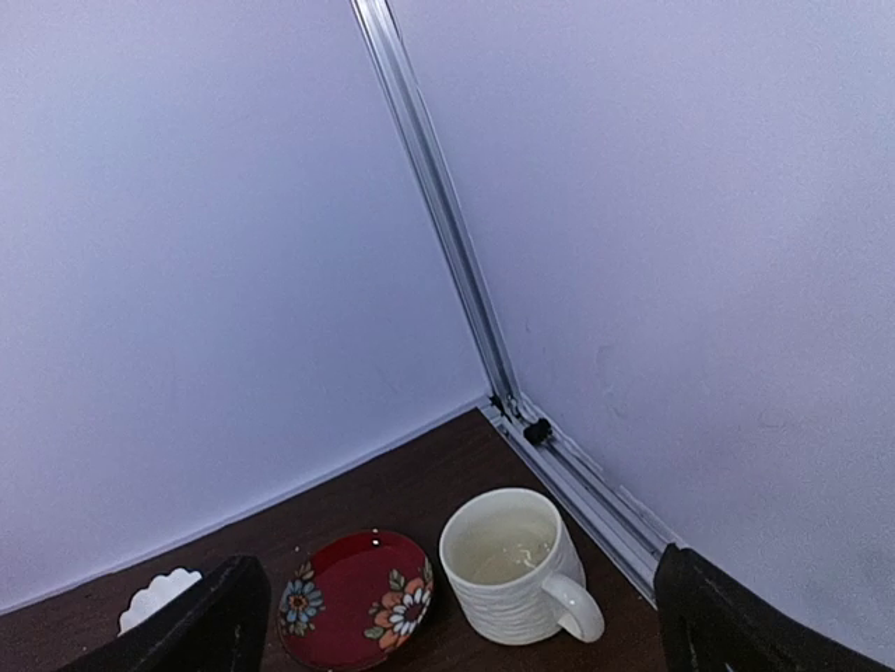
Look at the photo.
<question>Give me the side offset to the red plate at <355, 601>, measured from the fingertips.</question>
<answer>9.3 centimetres left</answer>
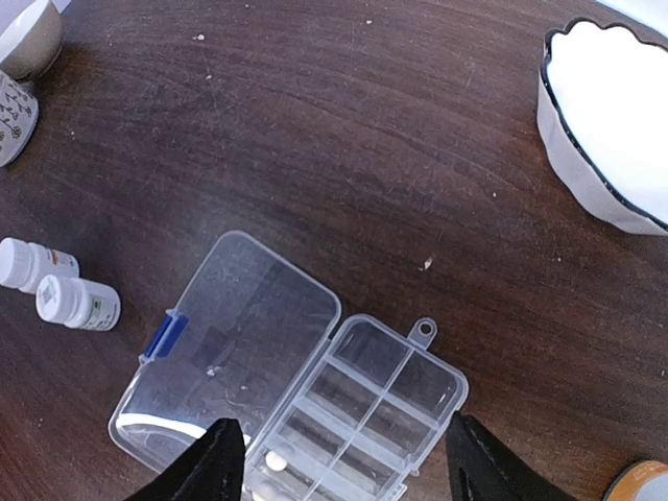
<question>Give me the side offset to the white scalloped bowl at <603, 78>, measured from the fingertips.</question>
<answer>16.6 centimetres right</answer>
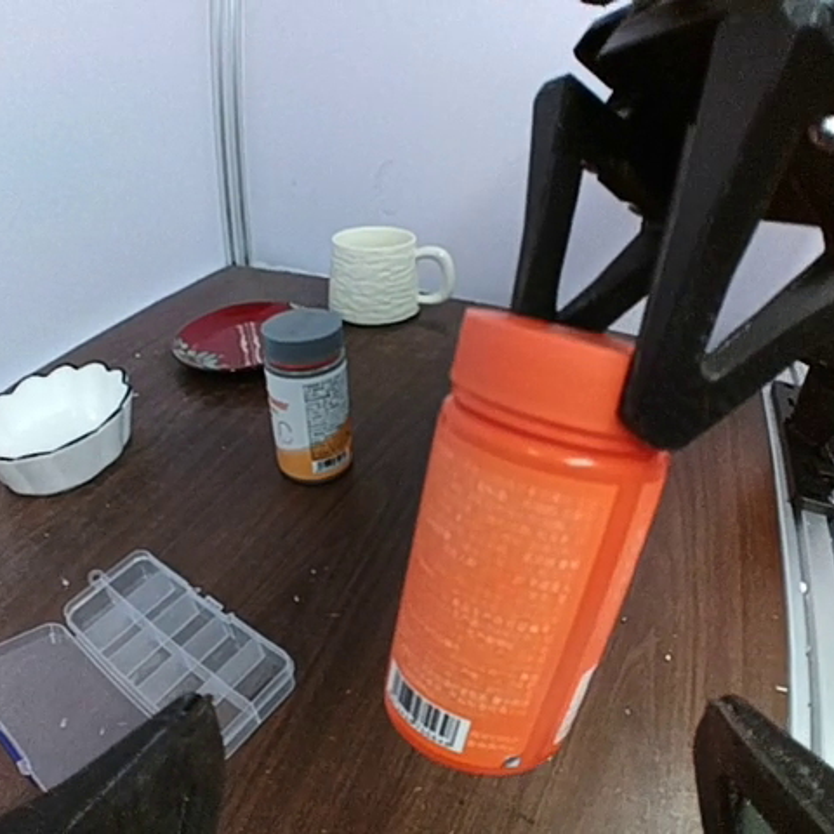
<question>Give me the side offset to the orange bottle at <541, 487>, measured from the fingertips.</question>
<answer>1.5 centimetres right</answer>
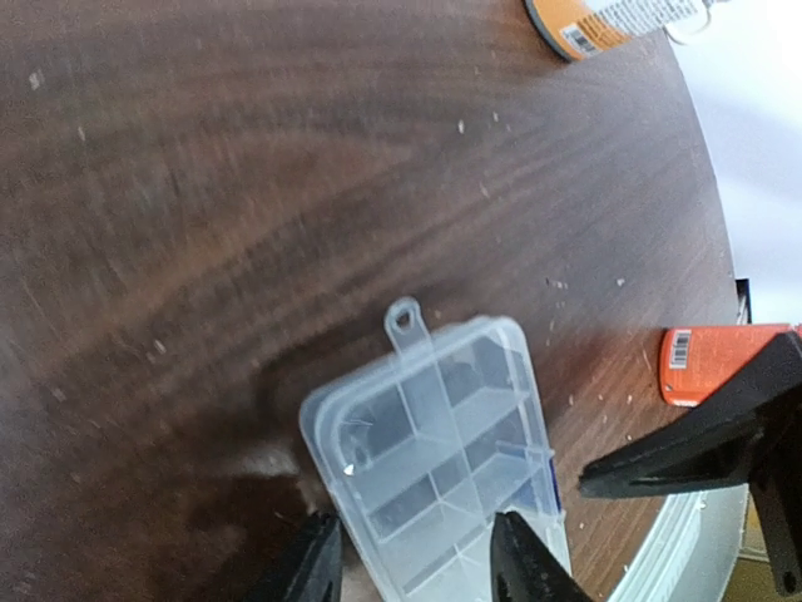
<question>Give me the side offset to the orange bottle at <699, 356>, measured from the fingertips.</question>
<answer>17.5 centimetres right</answer>
